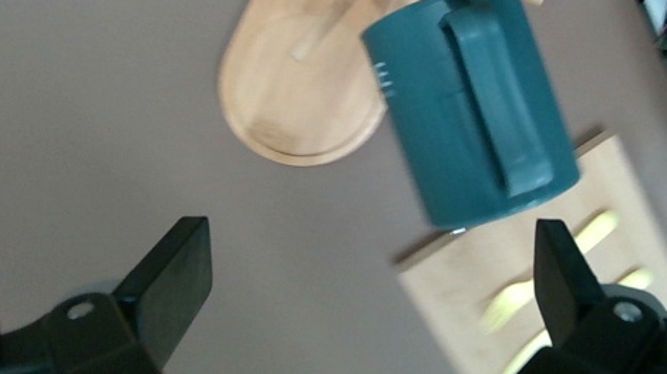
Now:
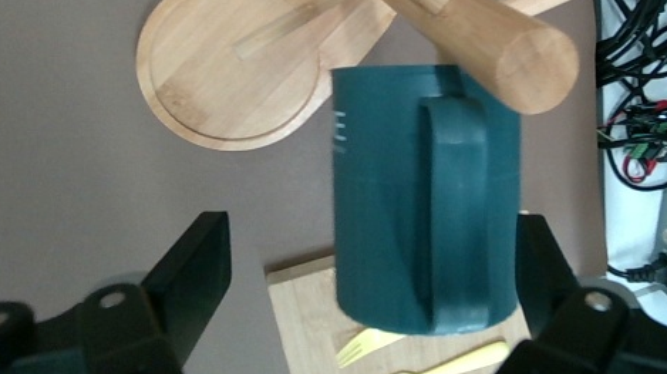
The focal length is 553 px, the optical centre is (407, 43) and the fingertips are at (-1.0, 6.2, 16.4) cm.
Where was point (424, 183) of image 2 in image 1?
[466, 81]
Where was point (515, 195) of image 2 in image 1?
[542, 70]
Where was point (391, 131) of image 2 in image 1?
[427, 57]
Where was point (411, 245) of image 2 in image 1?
[475, 136]
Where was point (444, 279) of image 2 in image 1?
[505, 147]
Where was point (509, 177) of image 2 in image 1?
[531, 54]
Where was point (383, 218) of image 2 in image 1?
[442, 129]
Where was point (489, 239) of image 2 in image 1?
[528, 101]
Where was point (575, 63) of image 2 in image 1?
out of view
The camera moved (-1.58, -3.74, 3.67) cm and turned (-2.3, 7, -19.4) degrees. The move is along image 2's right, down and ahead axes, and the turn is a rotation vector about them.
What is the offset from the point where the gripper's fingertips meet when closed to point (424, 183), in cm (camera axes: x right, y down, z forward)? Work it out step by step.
Same point in image 1: (466, 81)
Lens distortion: small
Without the rotation = (466, 81) rotated by (2.3, -7, 19.4) degrees = (387, 65)
Parallax in y = 65 - 183 = -118 px
Pixels from centre = 65 - 43 = 22 px
Depth = (focal length · move down - pixels from centre · move ahead) / parallax = (553 · (-3.74) - 22 · 3.67) / (-118) = (-2068.22 - 80.74) / (-118) = -2148.96 / (-118) = 18.2 cm
Right of the camera = (x - centre x) · depth / focal length = (424 - 407) · 18.2 / 553 = 0.6 cm
Down from the camera = (y - centre y) · depth / focal length = (183 - 43) · 18.2 / 553 = 4.6 cm
Offset = (right, down, depth) - fingertips = (0.6, 4.6, 18.2) - (-1.0, 6.2, 16.4) = (1.6, -1.6, 1.8) cm
Between the fingers? no
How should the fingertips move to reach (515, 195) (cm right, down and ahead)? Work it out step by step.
Same point in image 1: (542, 70)
Lens distortion: small
Without the rotation = (542, 70) rotated by (2.3, -7, 19.4) degrees = (461, 79)
Parallax in y = 79 - 195 = -116 px
Pixels from centre = 79 - 43 = 36 px
Depth = (focal length · move down - pixels from centre · move ahead) / parallax = (553 · (-3.74) - 36 · 3.67) / (-116) = (-2068.22 - 132.12) / (-116) = -2200.34 / (-116) = 19.0 cm
Right of the camera = (x - centre x) · depth / focal length = (515 - 407) · 19.0 / 553 = 3.7 cm
Down from the camera = (y - centre y) · depth / focal length = (195 - 43) · 19.0 / 553 = 5.2 cm
Offset = (right, down, depth) - fingertips = (3.7, 5.2, 19.0) - (-1.0, 6.2, 16.4) = (4.7, -1.0, 2.6) cm
Between the fingers? no
